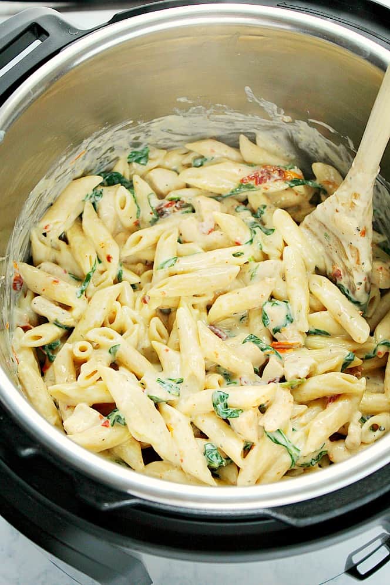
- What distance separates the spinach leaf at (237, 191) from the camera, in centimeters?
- 58.7 cm
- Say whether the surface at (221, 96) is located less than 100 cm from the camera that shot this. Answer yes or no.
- yes
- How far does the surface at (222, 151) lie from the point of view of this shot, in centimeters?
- 60.0 cm
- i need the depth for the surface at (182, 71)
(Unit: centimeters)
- 57.1 cm
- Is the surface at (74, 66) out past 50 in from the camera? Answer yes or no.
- no
